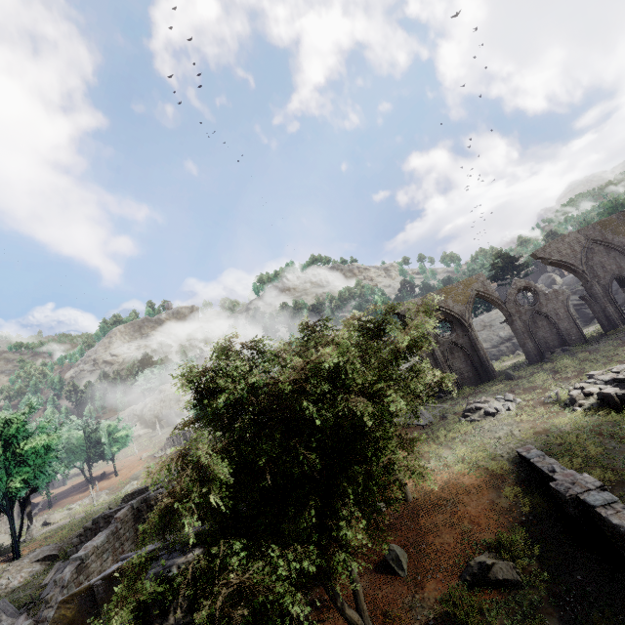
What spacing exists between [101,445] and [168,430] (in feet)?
85.8

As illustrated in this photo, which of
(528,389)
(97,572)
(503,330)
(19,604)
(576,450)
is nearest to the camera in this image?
(576,450)

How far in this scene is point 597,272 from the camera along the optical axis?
29.5 meters

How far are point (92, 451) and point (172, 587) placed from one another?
58.7 m

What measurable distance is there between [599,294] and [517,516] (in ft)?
87.5

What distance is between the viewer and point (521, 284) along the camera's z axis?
99.4ft

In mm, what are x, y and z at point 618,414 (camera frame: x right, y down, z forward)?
(15905, 5302, 16234)

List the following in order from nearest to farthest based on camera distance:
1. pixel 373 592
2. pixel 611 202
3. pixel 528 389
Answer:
pixel 373 592 → pixel 528 389 → pixel 611 202

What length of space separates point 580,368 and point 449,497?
16.6 meters

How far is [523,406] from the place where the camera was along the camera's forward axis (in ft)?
67.8

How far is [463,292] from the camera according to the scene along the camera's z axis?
30906 millimetres

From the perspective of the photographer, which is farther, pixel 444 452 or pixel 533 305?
pixel 533 305

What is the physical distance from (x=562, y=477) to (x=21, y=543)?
4173 cm

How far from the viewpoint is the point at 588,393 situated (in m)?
18.4

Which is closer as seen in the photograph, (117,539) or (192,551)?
(192,551)

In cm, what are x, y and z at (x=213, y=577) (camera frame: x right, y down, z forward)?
(-231, 619, 729)

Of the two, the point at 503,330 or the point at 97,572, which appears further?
the point at 503,330

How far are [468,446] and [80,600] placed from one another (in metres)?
19.5

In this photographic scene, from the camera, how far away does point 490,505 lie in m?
13.4

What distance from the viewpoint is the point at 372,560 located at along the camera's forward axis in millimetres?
12727

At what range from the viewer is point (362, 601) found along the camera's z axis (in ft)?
30.7

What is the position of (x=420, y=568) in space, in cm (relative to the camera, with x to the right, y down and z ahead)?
(399, 948, 1155)

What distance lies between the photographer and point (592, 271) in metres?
29.6
